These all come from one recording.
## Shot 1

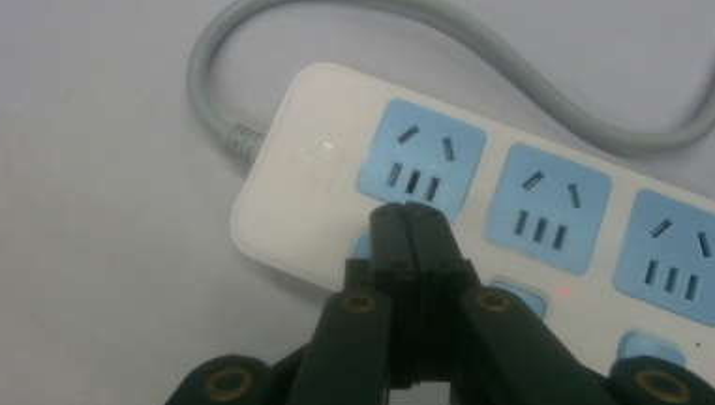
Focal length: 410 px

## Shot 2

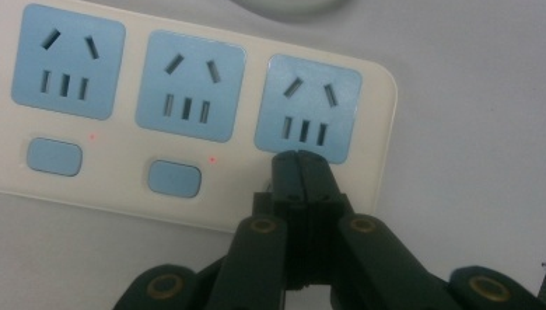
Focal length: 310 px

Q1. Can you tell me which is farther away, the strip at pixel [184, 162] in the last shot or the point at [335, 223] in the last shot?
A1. strip at pixel [184, 162] in the last shot

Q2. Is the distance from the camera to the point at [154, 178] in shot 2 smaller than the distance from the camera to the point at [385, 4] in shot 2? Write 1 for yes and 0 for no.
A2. 1

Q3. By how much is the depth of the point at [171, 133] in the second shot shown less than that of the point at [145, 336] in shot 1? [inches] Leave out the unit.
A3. 1.8

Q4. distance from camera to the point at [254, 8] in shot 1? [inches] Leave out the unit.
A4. 6.8

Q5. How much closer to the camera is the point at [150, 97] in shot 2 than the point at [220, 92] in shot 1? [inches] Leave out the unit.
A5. 2.5

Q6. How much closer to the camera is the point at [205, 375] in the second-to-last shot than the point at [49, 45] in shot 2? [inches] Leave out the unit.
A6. 1.7

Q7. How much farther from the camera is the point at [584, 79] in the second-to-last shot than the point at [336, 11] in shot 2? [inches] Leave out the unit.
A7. 1.1

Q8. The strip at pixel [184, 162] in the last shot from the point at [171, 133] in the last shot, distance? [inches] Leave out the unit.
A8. 0.4

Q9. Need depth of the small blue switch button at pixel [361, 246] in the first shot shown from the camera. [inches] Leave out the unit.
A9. 4.9

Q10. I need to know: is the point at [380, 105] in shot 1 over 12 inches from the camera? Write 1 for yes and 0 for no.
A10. 0

